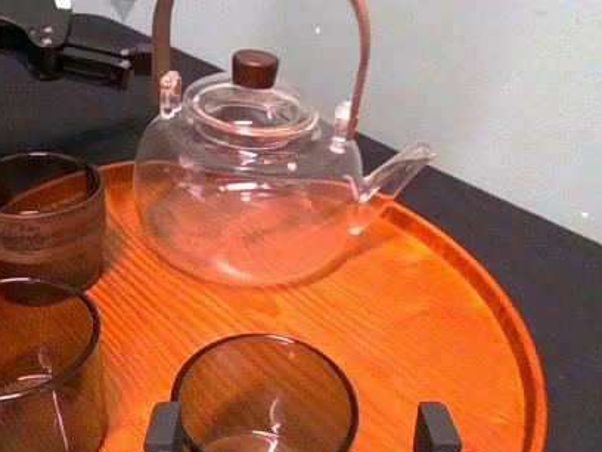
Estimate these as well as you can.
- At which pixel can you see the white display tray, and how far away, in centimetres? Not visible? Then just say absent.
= absent
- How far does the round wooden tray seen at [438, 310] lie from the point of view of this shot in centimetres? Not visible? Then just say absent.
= 34.8
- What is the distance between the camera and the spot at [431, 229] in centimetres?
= 40.2
